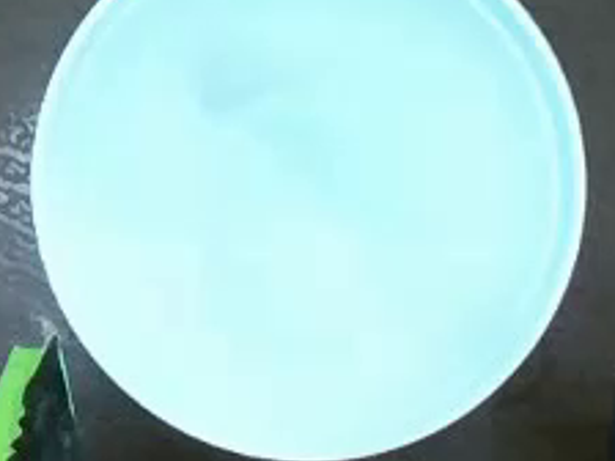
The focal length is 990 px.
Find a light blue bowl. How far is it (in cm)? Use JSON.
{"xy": [306, 179], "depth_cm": 19.6}
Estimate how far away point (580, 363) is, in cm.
25.0
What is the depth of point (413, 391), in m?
0.189
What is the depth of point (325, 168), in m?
0.196
